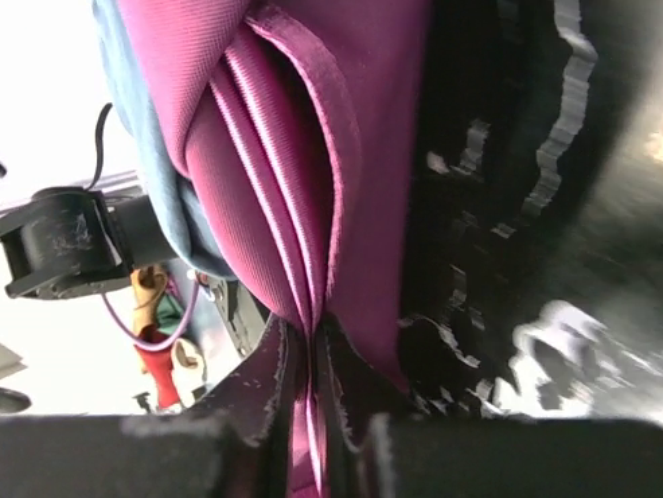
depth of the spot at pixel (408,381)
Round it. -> 21 cm from the camera.
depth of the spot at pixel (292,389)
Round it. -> 9 cm from the camera.
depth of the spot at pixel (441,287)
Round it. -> 17 cm from the camera.
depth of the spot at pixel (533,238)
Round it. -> 13 cm from the camera.
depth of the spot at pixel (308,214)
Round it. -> 12 cm from the camera.
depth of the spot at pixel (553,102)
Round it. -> 11 cm from the camera.
